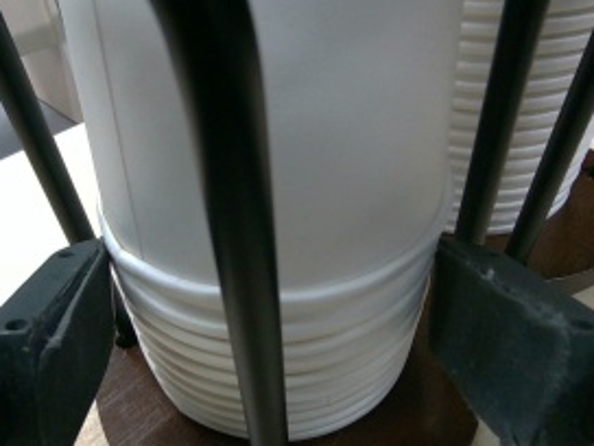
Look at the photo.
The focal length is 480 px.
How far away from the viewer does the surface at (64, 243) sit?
18.8cm

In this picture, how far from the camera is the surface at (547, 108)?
13.7cm

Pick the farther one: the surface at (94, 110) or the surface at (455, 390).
the surface at (455, 390)

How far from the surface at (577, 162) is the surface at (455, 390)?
8.7cm

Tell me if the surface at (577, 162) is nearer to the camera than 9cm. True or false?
false

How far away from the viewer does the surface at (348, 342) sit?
7.9cm

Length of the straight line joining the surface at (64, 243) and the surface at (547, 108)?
17.6cm

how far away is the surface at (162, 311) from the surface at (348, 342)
3.1cm

